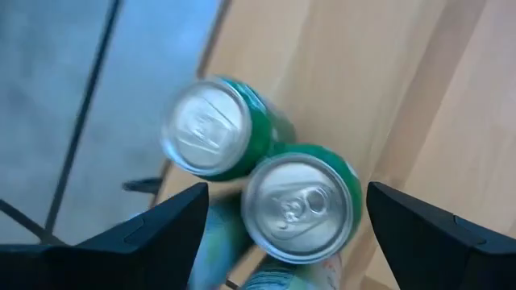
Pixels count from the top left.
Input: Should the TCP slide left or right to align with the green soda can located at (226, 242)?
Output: left
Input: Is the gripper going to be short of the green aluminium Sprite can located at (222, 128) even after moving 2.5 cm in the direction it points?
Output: Yes
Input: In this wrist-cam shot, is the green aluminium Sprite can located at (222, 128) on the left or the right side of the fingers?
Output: left
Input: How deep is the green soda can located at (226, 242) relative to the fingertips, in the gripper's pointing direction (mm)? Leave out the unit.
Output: 15
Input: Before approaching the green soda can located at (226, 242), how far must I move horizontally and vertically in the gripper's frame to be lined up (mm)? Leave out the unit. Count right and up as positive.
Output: [-28, -38]
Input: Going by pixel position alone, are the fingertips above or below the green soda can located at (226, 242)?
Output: Above
